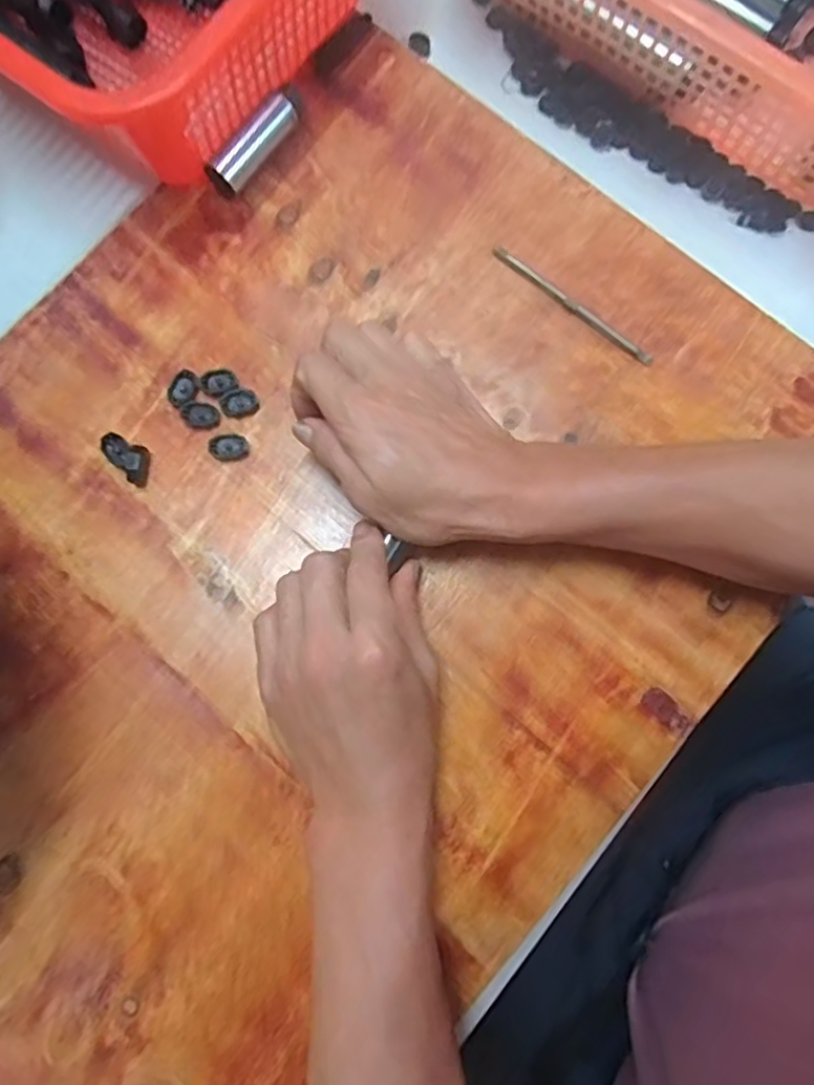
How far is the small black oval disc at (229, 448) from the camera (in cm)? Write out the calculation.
Edge pixels: (208, 448), (250, 448)
Actual size ≈ 2.5 cm
Apparent size = 250 − 208 = 42 px
Focal length ≈ 660 px
Distance = focal length × actual size ÷ apparent size = 660 × 2.5 ÷ 42 = 39.3 cm
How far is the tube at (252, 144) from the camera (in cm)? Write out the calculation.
Edge pixels: (297, 101), (217, 189)
Actual size ≈ 7.5 cm
Apparent size = √((297 − 217)² + (189 − 101)²) = 119 px
Distance = focal length × actual size ÷ apparent size = 660 × 7.5 ÷ 119 = 41.6 cm
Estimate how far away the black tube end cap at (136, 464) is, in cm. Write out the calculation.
Edge pixels: (142, 445), (135, 486)
Actual size ≈ 2.4 cm
Apparent size = √((142 − 135)² + (486 − 445)²) = 42 px
Distance = focal length × actual size ÷ apparent size = 660 × 2.4 ÷ 42 = 37.7 cm
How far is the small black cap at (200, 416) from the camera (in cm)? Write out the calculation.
Edge pixels: (180, 416), (221, 416)
Actual size ≈ 2.4 cm
Apparent size = 221 − 180 = 41 px
Distance = focal length × actual size ÷ apparent size = 660 × 2.4 ÷ 41 = 38.6 cm
